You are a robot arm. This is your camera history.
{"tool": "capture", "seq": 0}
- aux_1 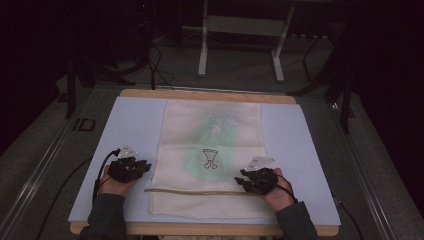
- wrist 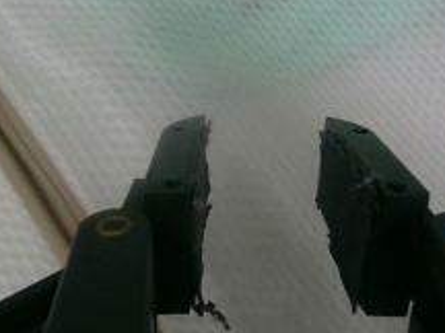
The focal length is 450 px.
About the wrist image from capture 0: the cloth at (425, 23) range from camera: 6.5 inches
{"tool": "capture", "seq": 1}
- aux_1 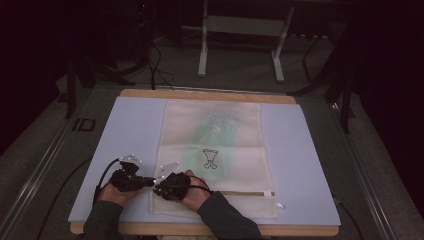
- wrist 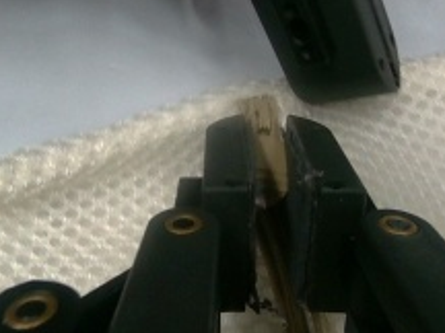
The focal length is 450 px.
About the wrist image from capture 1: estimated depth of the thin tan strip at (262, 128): 3.9 inches
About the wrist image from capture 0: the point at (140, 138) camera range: 5.8 inches
